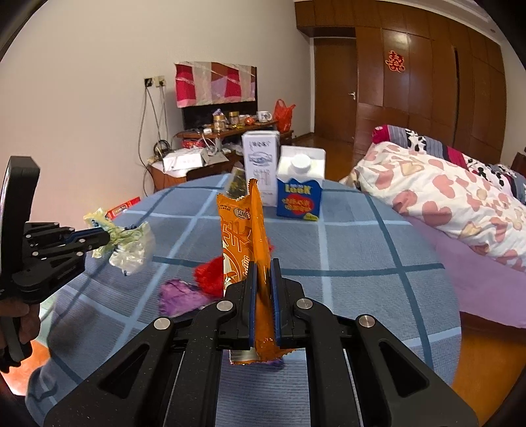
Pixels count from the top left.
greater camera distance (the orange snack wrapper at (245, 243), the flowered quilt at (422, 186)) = flowered quilt
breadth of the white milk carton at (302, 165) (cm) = 6.9
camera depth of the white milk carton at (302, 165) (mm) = 286
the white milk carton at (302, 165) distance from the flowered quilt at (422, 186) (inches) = 21.4
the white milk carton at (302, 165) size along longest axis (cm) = 11.5
